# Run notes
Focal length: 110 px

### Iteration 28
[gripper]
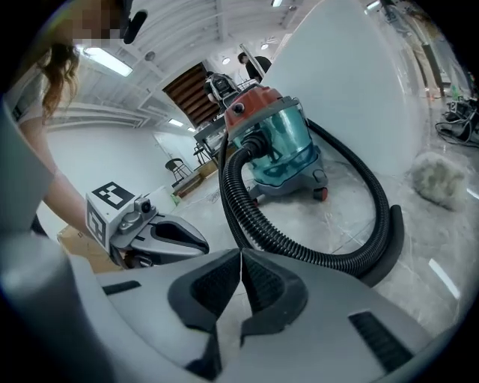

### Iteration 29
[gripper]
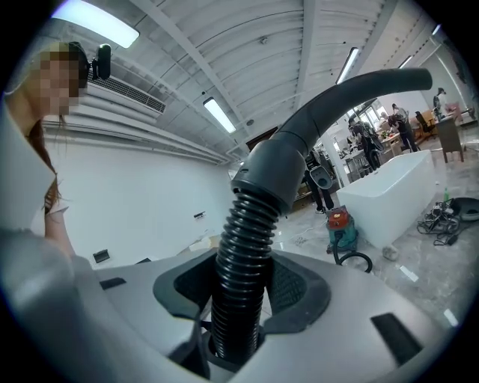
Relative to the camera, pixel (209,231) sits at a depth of 2066 mm.
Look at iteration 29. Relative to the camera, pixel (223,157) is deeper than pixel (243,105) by 1702 mm.
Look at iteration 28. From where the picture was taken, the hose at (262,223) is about 152 mm away.
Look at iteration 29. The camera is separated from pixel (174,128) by 1938 mm.
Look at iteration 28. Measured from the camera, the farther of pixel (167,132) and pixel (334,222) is pixel (167,132).
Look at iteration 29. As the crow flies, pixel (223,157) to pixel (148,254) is 3490 mm.
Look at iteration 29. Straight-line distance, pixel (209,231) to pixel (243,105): 2788 mm.
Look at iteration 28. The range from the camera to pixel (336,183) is 354 mm.
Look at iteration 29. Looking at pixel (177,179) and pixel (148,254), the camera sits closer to pixel (148,254).
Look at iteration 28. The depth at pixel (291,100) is 286 mm.
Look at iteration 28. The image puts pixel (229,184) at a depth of 197 mm.
